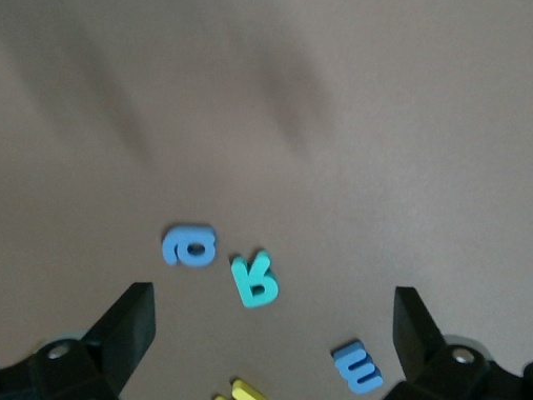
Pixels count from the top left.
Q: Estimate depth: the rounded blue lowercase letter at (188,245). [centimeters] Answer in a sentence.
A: The depth of the rounded blue lowercase letter at (188,245) is 26.0 cm.
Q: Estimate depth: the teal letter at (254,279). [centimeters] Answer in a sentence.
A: The depth of the teal letter at (254,279) is 26.5 cm.
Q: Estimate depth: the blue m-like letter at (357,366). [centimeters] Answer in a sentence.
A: The depth of the blue m-like letter at (357,366) is 28.8 cm.
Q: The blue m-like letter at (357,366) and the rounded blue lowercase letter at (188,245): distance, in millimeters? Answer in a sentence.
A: The blue m-like letter at (357,366) and the rounded blue lowercase letter at (188,245) sit about 149 mm from each other.
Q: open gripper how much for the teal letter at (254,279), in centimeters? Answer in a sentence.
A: From the image, the width of the teal letter at (254,279) is estimated at 2.5 cm.
